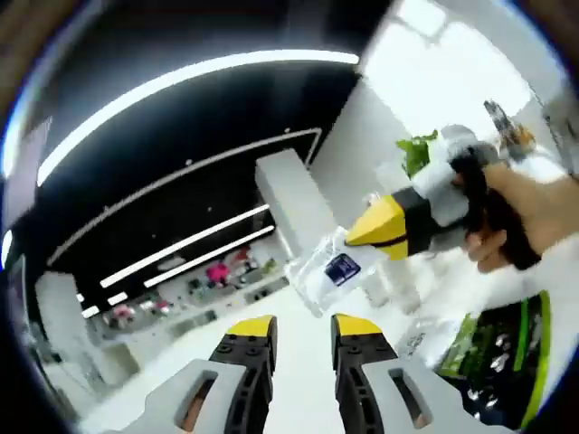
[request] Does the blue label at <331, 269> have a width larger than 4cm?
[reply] no
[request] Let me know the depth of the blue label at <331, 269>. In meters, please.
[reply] About 0.132m from the camera.
